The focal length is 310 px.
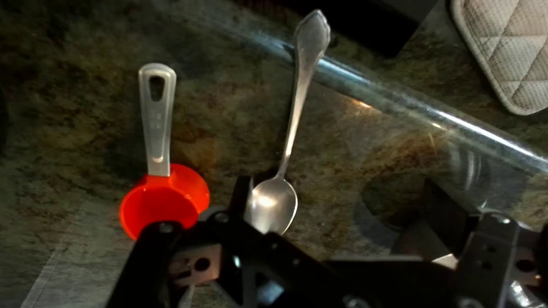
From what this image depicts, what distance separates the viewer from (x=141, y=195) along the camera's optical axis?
0.653 ft

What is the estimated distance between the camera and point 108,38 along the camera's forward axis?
16.6 cm

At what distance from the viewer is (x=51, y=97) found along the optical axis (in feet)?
0.621

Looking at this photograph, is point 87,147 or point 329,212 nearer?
point 87,147

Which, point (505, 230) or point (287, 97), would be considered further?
point (287, 97)

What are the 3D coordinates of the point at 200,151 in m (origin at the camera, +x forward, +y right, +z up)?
(0.217, -0.053, 0.003)

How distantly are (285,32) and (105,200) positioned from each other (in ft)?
0.633

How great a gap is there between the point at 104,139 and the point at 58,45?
6.4cm

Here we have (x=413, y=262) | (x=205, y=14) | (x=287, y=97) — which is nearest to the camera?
(x=413, y=262)

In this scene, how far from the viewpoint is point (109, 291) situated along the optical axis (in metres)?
0.355

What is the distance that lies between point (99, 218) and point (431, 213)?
0.255 metres

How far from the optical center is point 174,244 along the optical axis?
100mm

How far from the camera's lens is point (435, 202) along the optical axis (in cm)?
14.6

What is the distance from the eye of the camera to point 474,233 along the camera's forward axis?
0.322 ft

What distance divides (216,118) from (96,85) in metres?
0.071

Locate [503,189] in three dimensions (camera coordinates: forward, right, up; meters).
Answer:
(0.242, 0.175, -0.026)

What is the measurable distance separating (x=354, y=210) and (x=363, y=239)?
0.143 ft

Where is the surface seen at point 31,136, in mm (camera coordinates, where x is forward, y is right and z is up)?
(209, -163, 13)

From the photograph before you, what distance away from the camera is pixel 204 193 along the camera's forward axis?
0.224 m

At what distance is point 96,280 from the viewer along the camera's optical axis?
13.35 inches

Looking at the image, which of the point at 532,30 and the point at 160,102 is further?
the point at 532,30

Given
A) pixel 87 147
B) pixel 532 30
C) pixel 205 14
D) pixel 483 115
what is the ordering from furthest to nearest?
pixel 483 115
pixel 532 30
pixel 87 147
pixel 205 14

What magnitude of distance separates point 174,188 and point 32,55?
105mm
